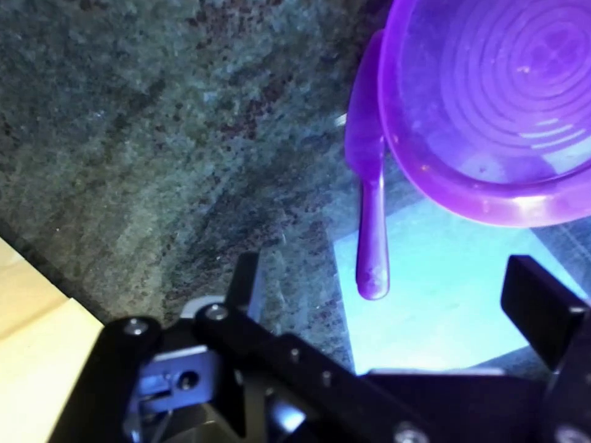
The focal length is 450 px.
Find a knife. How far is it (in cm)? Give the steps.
Pixel: (372, 179)
Endpoints: (349, 165), (383, 164)
Span in pixels = sqrt((383 - 349)^2 + (165 - 164)^2) = 34 px
Real span ≈ 1.9 cm
Distance from the camera = focal length * real span / span in pixels = 450 * 1.9 / 34 = 25.1 cm
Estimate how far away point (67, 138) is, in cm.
24.8
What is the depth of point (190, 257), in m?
0.294
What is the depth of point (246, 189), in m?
0.269
